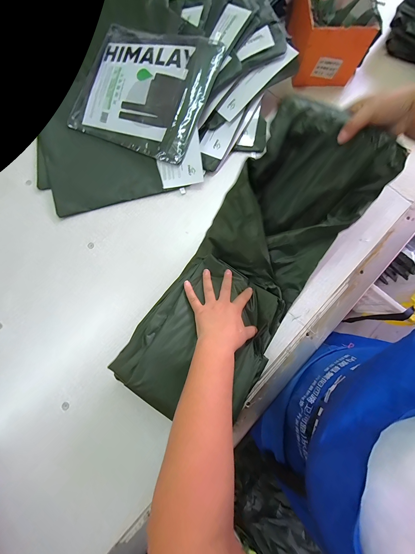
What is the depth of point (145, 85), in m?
0.498
